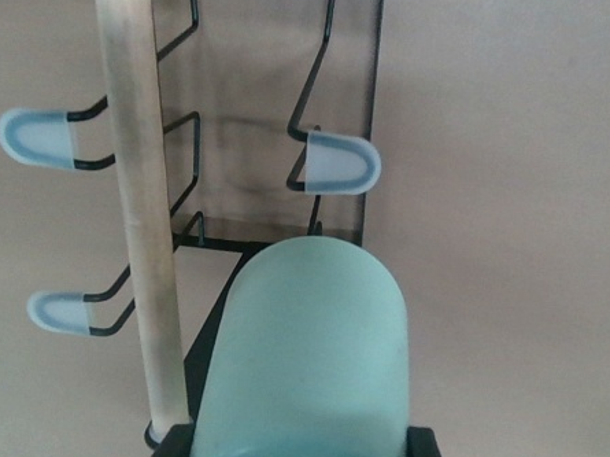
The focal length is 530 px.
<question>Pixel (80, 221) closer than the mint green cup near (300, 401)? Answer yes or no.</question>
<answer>no</answer>
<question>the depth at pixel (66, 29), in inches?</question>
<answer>approx. 12in</answer>
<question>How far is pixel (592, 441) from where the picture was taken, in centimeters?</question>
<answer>approx. 39cm</answer>
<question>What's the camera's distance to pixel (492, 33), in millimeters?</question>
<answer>approx. 284mm</answer>
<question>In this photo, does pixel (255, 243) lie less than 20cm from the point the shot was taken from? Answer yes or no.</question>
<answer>no</answer>
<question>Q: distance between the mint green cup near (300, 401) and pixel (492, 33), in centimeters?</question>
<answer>approx. 24cm</answer>
